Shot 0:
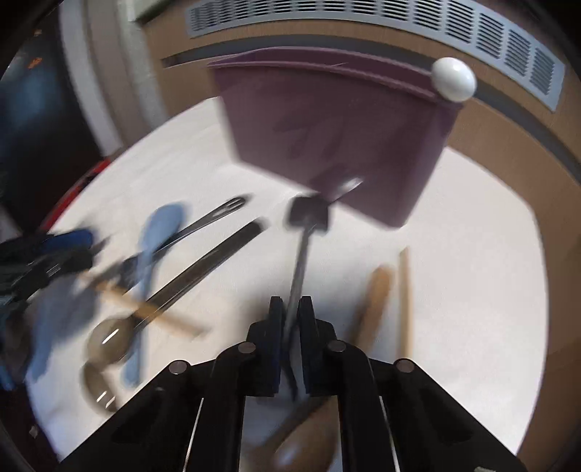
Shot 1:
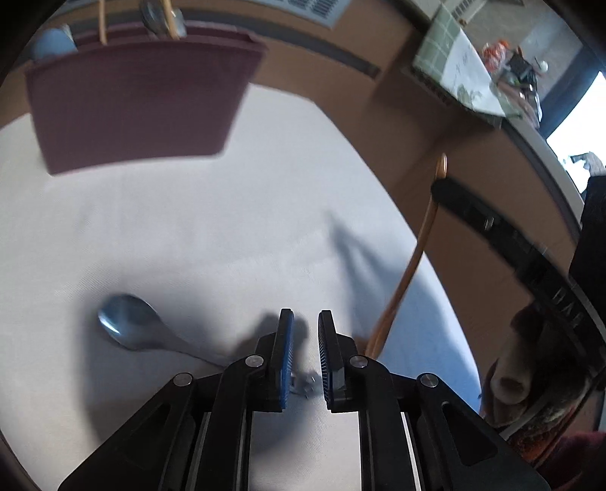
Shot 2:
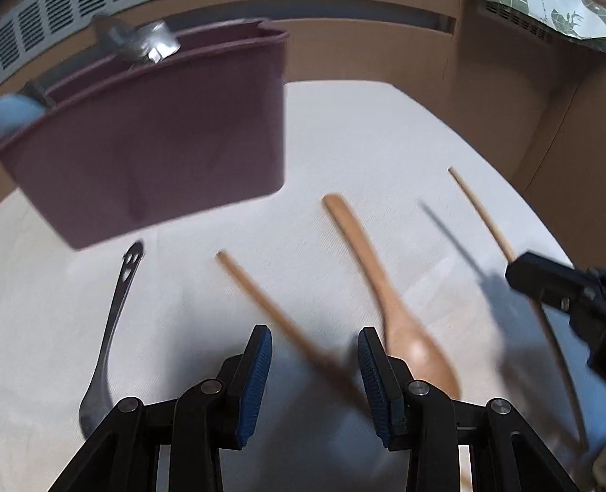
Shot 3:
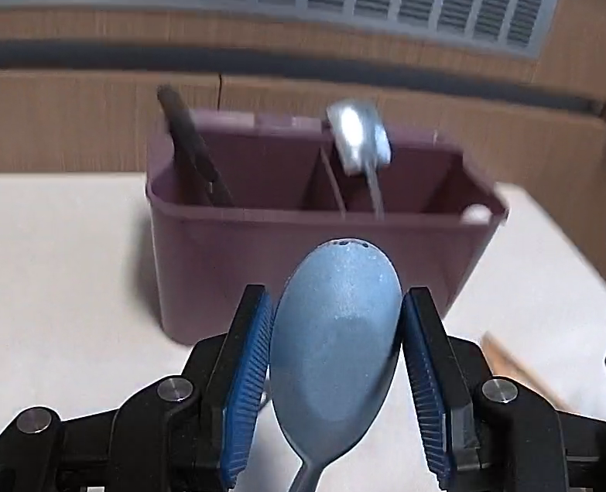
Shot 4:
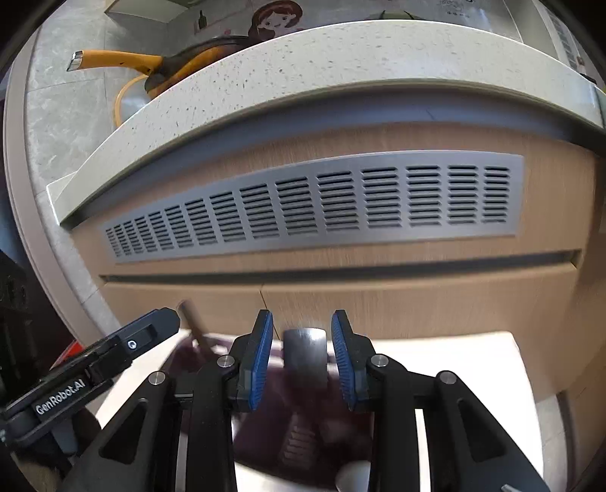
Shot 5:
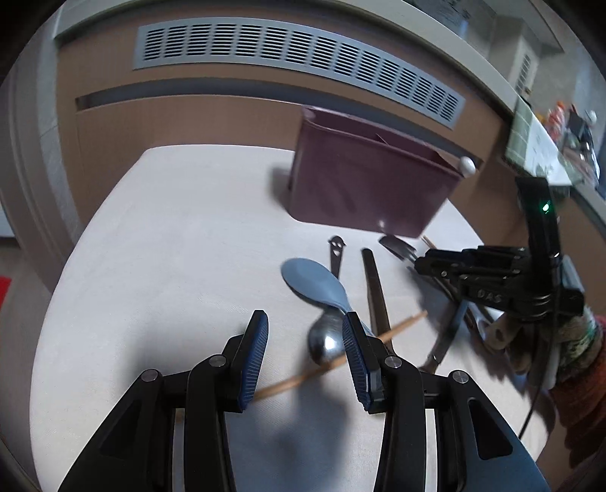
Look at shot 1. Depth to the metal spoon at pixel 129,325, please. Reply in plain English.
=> Somewhere near 3.7 inches.
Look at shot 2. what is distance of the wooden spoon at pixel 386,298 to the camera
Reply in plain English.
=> The camera is 5.3 inches from the wooden spoon at pixel 386,298.
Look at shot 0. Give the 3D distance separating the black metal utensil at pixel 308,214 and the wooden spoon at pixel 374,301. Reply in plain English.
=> I get 2.9 inches.
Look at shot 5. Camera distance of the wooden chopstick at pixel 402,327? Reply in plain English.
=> About 6.9 inches.
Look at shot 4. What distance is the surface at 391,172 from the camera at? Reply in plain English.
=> The surface at 391,172 sits about 7.0 inches away.
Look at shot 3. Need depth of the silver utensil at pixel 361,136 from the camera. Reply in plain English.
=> Maybe 10.7 inches.
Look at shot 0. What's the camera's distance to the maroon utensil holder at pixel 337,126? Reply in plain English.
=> About 4.2 inches from the camera.
